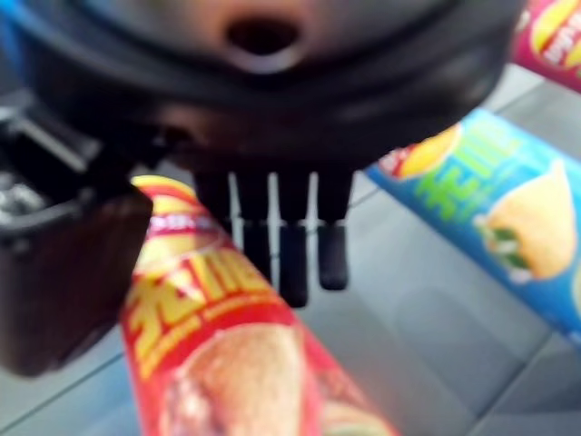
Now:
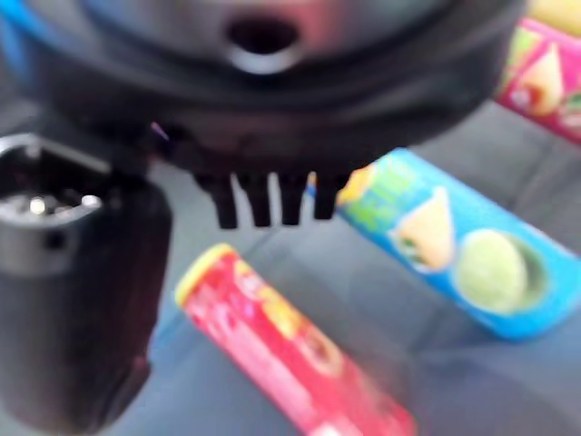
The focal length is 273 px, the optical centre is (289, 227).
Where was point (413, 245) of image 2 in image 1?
[512, 239]
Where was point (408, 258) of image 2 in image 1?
[501, 260]
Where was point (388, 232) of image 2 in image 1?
[475, 219]
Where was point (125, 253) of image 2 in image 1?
on the gripper
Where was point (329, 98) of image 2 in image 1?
on the gripper
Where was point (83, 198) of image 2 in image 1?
moved
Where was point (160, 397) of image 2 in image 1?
hidden
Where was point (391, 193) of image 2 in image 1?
[483, 162]
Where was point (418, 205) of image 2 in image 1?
[523, 180]
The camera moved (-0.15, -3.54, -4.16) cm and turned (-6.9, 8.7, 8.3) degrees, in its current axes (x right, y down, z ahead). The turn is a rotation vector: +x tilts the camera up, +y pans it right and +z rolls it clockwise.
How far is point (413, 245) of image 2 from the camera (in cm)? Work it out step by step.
In image 1: (512, 239)
Lens distortion: small
Corrected for the turn = (512, 239) rotated by (6.9, -8.7, -8.3) degrees = (449, 180)
Shift in y = 180 − 245 = -65 px
Pixels from centre = 180 − 227 = -47 px
Depth = (focal length × move down − pixels from centre × move ahead) / shift = (273 × (-3.54) − (-47) × (-4.16)) / (-65) = (-966.42 − 195.52) / (-65) = -1161.94 / (-65) = 17.9 cm
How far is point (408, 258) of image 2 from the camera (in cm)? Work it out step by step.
In image 1: (501, 260)
Lens distortion: small
Corrected for the turn = (501, 260) rotated by (6.9, -8.7, -8.3) degrees = (441, 200)
Shift in y = 200 − 258 = -58 px
Pixels from centre = 200 − 227 = -27 px
Depth = (focal length × move down − pixels from centre × move ahead) / shift = (273 × (-3.54) − (-27) × (-4.16)) / (-58) = (-966.42 − 112.32) / (-58) = -1078.74 / (-58) = 18.6 cm
